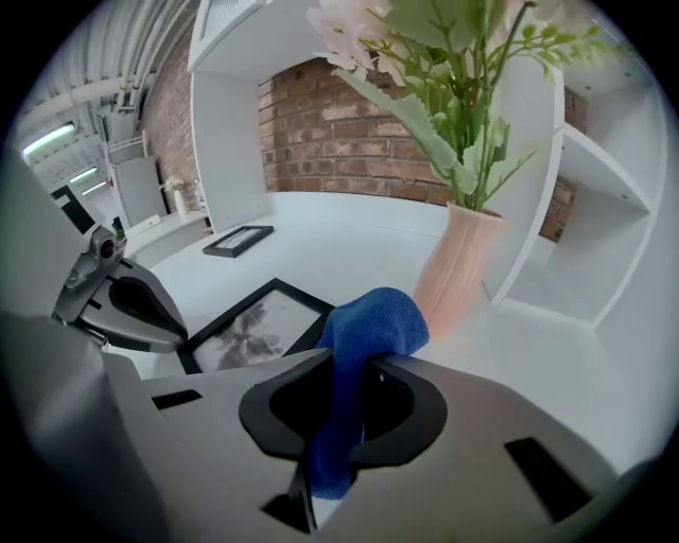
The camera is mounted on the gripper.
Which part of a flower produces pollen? The anther, part of the stamen
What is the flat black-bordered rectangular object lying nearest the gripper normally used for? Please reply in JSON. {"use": "holding and displaying a picture"}
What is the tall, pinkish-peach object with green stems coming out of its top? A vase
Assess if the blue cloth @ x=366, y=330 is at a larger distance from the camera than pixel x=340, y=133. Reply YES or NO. NO
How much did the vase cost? I can't tell the vase's price from the photo.
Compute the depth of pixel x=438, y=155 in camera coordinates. about 2.5 in
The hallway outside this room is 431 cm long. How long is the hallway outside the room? The hallway is 431 cm long.
